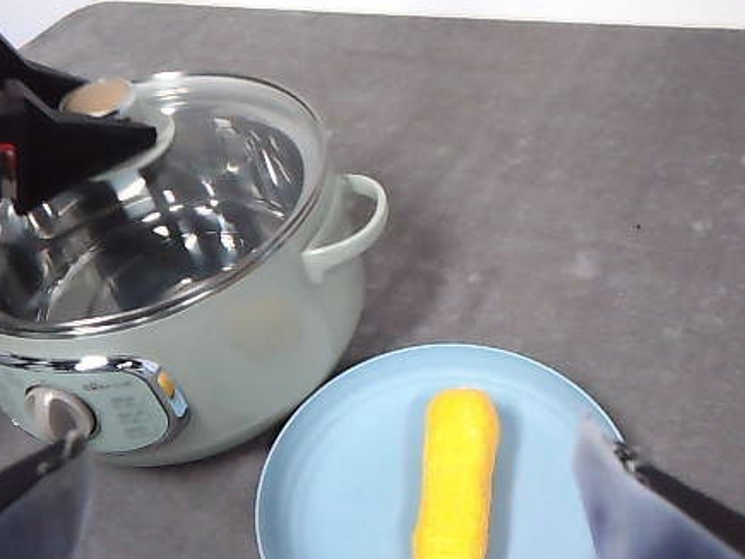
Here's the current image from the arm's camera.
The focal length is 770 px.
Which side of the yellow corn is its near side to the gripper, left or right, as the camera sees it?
left
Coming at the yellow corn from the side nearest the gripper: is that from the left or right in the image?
left
